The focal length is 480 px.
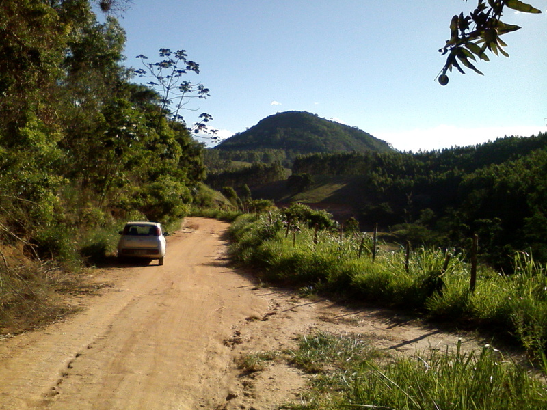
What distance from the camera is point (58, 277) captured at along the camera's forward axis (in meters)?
10.7

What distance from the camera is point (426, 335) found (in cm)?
718

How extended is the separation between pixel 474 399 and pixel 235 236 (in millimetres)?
24405

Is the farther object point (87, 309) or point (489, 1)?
point (87, 309)

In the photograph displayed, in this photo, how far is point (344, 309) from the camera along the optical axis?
9438 mm

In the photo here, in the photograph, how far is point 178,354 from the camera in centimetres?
655

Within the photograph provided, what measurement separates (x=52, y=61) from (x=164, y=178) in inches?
699

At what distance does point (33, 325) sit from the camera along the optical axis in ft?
24.5

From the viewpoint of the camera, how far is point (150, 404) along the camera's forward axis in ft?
16.0

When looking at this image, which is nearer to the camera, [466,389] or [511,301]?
[466,389]

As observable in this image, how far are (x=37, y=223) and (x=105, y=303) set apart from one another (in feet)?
13.5

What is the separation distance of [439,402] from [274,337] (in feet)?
13.6

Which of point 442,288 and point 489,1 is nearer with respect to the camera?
point 489,1

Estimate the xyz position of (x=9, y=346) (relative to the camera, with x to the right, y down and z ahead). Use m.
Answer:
(-3.60, 1.93, 6.47)

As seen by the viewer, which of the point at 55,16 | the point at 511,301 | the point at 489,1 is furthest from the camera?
the point at 55,16

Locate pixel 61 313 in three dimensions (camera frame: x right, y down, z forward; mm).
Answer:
(-3720, 1905, 8359)

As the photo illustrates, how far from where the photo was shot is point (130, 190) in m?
23.2

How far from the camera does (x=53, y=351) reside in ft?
21.0

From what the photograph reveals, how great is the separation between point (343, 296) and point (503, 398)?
660 cm

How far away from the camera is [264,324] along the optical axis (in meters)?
8.57

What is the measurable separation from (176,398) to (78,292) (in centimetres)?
662

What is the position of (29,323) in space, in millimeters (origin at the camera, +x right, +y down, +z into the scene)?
(-3794, 1846, 7402)

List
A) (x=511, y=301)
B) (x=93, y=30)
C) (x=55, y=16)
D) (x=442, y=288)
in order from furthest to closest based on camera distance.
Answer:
1. (x=93, y=30)
2. (x=55, y=16)
3. (x=442, y=288)
4. (x=511, y=301)
